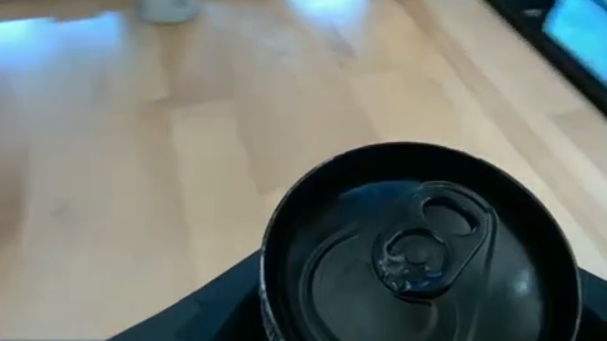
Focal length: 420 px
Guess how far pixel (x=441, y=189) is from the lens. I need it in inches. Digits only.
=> 3.0
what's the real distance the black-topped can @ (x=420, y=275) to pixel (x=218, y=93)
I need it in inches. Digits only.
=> 11.8
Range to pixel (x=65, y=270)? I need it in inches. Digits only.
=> 9.7
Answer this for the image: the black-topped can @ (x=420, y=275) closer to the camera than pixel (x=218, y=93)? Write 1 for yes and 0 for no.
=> 1
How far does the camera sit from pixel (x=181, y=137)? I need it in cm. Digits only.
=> 31.1
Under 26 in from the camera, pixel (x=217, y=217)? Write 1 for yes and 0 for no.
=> 1
